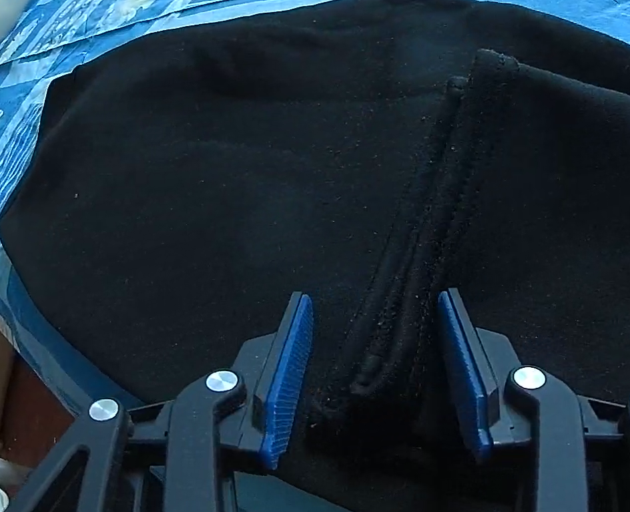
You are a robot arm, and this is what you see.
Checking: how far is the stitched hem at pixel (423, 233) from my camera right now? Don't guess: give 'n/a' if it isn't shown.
12.8 cm.

